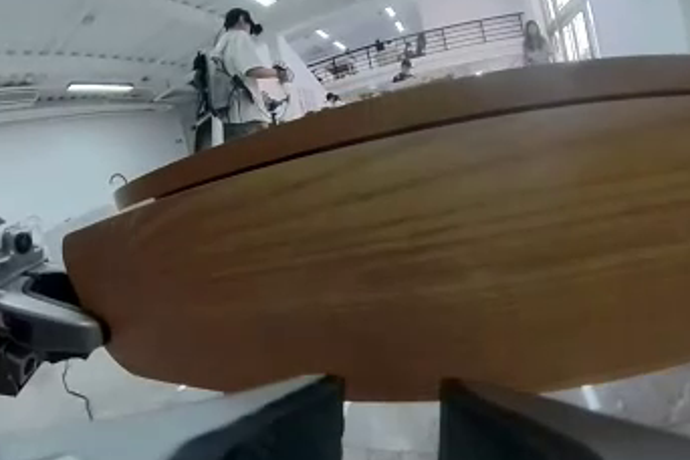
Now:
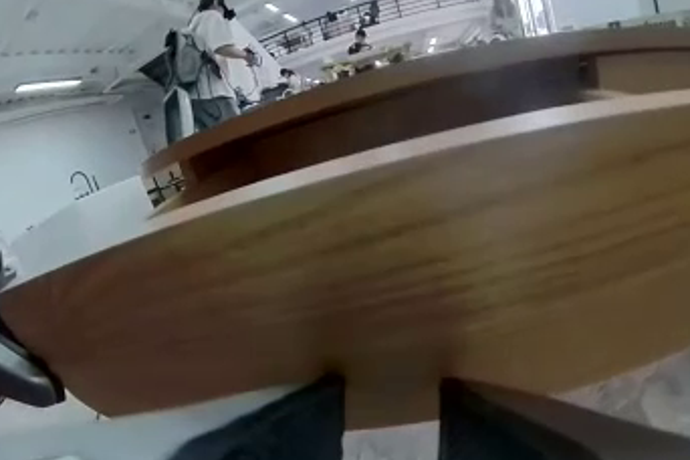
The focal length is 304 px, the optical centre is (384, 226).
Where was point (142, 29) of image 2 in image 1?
[194, 44]
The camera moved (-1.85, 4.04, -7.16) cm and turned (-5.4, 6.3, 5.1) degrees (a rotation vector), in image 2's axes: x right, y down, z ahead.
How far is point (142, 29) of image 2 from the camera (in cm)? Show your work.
Match in image 1: (194, 44)
Lens distortion: too large to triangulate
Depth by eye ≈ 341.0 cm
